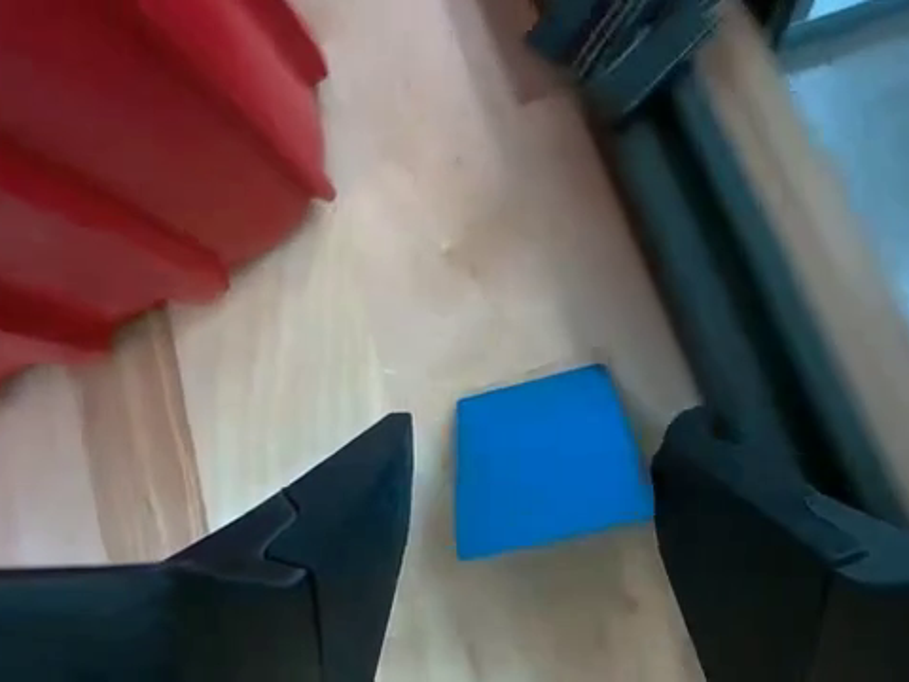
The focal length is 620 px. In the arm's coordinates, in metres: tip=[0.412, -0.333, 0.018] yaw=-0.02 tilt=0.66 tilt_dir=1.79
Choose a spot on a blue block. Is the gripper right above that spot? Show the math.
Blue block: at (542, 461)
Spot straight below the gripper: (543, 446)
Offset right in the image ~ 0.000 m
Offset up in the image ~ -0.003 m
Image right, in the arm's axes = (cos(yaw), sin(yaw)) = (cos(-0.02), sin(-0.02)) = (1.000, -0.020)
Image up, in the arm's axes = (-sin(yaw), cos(yaw)) = (0.020, 1.000)
Move = offset right * image right + offset up * image up = 0.000 * (1.000, -0.020) + (-0.003) * (0.020, 1.000) = (0.000, -0.003) m
Goal = tip + move = (0.412, -0.333) + (0.000, -0.003) = (0.412, -0.336) m
Distance to move = sqrt(0.000**2 + (-0.003)**2) = 0.003 m
Lined up (within 0.02 m)? 0.003 < 0.02, so yes
